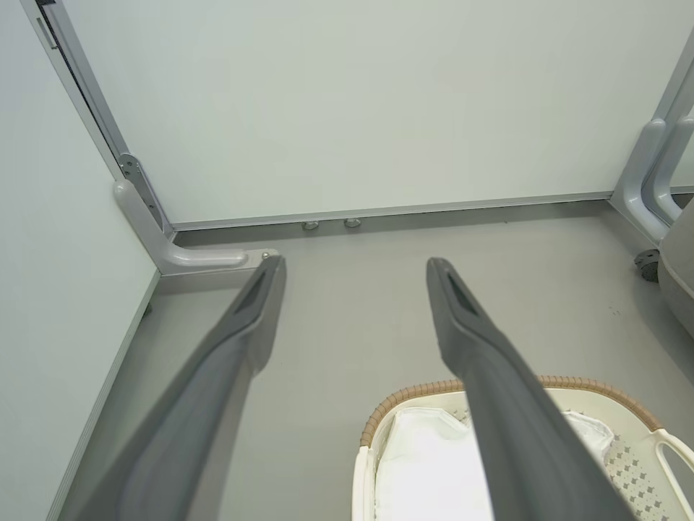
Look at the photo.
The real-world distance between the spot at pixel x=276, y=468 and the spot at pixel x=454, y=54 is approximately 64.8 centimetres.
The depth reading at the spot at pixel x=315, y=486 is 44.9 centimetres.
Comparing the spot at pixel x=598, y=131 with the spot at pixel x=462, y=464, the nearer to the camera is the spot at pixel x=462, y=464.
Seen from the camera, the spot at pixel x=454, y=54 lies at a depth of 52.8 centimetres.
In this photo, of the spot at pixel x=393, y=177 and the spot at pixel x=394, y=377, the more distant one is the spot at pixel x=393, y=177.
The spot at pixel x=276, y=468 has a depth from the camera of 46.7 centimetres.
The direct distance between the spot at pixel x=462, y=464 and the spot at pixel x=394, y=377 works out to 16.4 centimetres.
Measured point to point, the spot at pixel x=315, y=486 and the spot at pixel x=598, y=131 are 75.3 centimetres apart.
